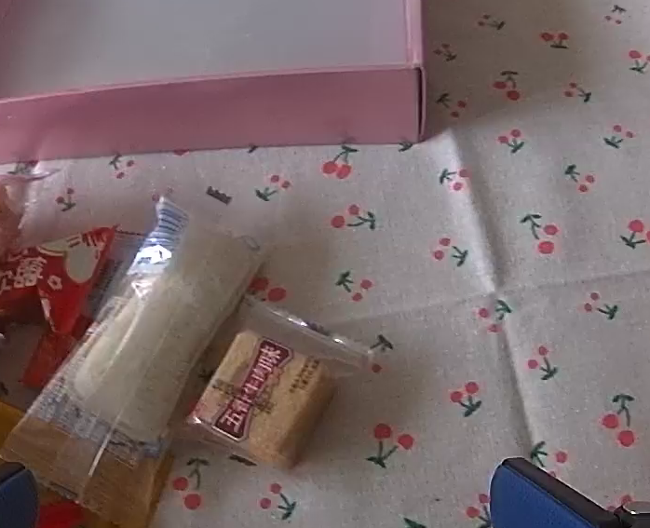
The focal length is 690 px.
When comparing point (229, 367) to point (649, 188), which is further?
point (649, 188)

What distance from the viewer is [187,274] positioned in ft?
0.790

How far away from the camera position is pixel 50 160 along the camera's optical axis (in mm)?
311

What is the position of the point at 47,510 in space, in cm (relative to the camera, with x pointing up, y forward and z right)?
(-8.2, 20.9, -9.2)

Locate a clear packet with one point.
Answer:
[152, 348]

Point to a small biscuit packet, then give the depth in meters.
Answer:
(265,403), 0.220 meters

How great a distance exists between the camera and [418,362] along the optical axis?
0.791 feet

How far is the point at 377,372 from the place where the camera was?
0.793 feet

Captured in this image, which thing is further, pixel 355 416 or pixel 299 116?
pixel 299 116

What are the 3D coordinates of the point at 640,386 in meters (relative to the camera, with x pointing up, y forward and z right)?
(-0.042, 0.224, 0.111)

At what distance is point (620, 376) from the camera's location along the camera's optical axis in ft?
0.746

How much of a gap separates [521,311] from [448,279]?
0.097 feet

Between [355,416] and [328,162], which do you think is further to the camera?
[328,162]

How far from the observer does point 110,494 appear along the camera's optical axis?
212 millimetres

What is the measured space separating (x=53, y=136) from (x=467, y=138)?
18.2 centimetres

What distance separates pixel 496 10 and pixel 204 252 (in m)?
0.193

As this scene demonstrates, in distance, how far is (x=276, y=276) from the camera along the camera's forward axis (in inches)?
10.48

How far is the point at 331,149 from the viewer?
293 millimetres

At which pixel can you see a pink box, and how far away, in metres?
(171, 105), 0.274 metres

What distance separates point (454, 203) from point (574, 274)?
55 millimetres
